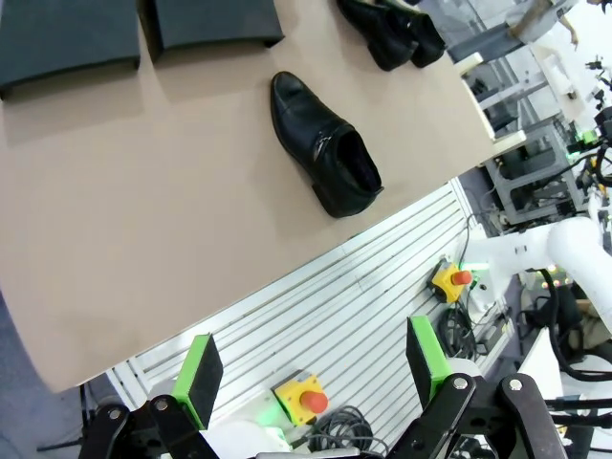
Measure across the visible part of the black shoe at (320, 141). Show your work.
Physical span ≈ 10.0 cm
Edges: (295, 158), (348, 123)
Apparent span = √((348 - 295)² + (158 - 123)²) = 64 px
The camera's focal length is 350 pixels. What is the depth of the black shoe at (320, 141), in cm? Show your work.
Depth = focal length × physical span / apparent span = 350 × 10.0 / 64 = 54.7 cm
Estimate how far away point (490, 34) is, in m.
2.322
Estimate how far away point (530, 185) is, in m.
2.447
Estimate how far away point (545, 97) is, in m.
2.979
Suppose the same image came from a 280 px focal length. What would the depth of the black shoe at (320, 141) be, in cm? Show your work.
Depth = focal length × physical span / apparent span = 280 × 10.0 / 64 = 43.8 cm
